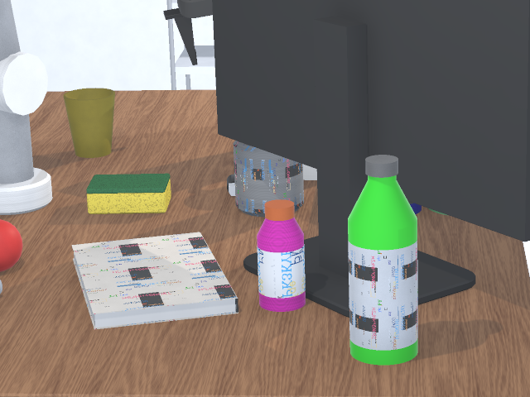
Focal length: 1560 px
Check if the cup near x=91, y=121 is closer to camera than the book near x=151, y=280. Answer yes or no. no
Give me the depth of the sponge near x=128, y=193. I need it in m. about 1.91 meters
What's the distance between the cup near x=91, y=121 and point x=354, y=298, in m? about 0.78 meters
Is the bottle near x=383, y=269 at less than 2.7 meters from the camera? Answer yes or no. yes
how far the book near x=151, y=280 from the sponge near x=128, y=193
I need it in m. about 0.29 meters
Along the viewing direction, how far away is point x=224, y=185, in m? about 2.01 meters
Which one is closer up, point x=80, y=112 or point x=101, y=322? point x=101, y=322
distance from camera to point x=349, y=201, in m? about 1.62 meters
